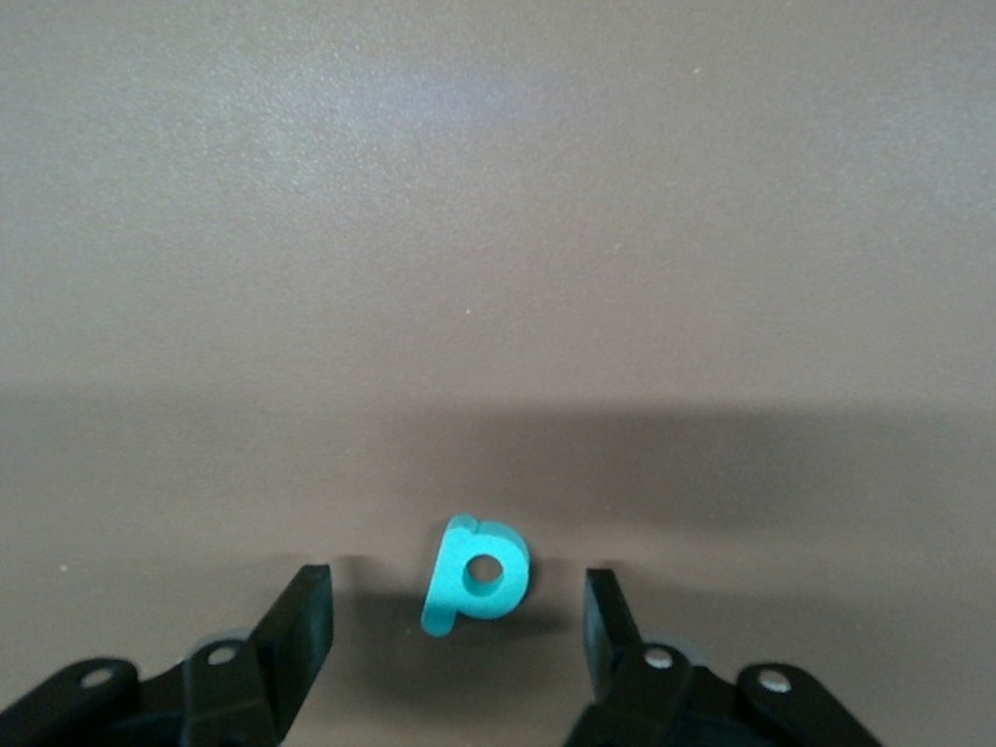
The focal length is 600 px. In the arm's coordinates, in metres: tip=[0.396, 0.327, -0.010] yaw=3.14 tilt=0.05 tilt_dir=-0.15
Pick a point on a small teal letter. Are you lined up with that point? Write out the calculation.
Small teal letter: pixel (469, 537)
Spot straight below the gripper: (462, 595)
Gap right in the image ~ 0.003 m
Gap up in the image ~ 0.019 m
Image right, in the arm's axes = (cos(yaw), sin(yaw)) = (cos(3.14), sin(3.14)) = (-1.000, 0.002)
Image up, in the arm's axes = (-sin(yaw), cos(yaw)) = (-0.002, -1.000)
Move = gap right * image right + gap up * image up = 0.003 * (-1.000, 0.002) + 0.019 * (-0.002, -1.000) = (-0.003, -0.019) m
Goal = tip + move = (0.396, 0.327) + (-0.003, -0.019) = (0.393, 0.308) m
Length of the move = sqrt((-0.003)**2 + (-0.019)**2) = 0.019 m
Lined up (within 0.02 m)? 0.019 < 0.02, so yes
